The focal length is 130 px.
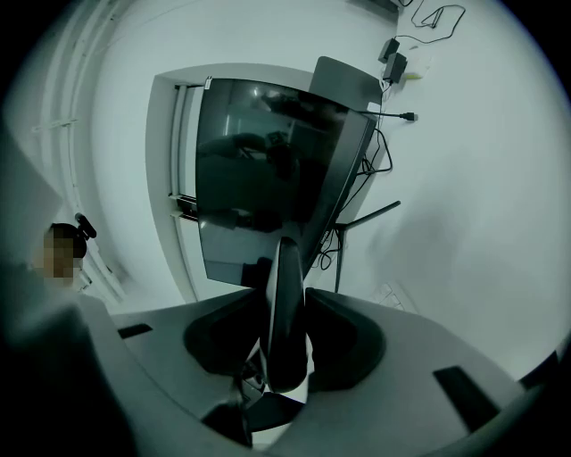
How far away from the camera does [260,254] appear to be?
15.88 inches

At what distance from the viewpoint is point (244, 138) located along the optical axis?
0.237 metres

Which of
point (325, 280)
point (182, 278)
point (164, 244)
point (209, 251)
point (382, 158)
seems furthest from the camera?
point (182, 278)

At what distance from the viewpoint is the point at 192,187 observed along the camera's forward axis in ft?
2.481

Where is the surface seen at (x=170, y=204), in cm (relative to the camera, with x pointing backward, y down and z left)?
(-77.8, -14.7, 81.6)

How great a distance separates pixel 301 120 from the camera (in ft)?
0.727

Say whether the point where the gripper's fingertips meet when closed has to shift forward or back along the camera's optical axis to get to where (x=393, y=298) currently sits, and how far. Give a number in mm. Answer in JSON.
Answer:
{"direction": "forward", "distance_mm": 96}

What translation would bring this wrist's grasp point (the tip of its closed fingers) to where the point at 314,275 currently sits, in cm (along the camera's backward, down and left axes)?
(-53.2, 19.4, -14.7)

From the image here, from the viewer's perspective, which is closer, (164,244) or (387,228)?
(387,228)

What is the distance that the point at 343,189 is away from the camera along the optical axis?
30.0cm

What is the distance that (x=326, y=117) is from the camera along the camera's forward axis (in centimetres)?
21.8

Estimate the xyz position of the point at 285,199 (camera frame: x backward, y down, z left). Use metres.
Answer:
(-0.310, -0.061, 0.003)

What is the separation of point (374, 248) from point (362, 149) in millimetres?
235

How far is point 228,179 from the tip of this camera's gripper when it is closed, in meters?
0.264

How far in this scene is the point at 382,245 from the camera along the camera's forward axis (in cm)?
27.3

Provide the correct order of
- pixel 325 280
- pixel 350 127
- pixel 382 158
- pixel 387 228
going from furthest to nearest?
pixel 325 280
pixel 382 158
pixel 387 228
pixel 350 127

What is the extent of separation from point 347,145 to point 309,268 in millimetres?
372

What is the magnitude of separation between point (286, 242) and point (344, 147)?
0.257 meters

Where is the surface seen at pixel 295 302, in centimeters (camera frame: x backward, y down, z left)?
(-8.3, 5.1, -0.6)

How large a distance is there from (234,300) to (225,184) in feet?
0.920

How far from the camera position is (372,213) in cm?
31.8

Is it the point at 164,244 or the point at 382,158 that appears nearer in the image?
the point at 382,158

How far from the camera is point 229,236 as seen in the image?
0.365 metres

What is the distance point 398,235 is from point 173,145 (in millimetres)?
1101

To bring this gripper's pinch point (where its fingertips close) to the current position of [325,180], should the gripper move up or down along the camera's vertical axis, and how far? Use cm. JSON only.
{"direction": "up", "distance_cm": 15.4}

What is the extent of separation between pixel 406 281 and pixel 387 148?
0.341m

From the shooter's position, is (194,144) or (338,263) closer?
(338,263)
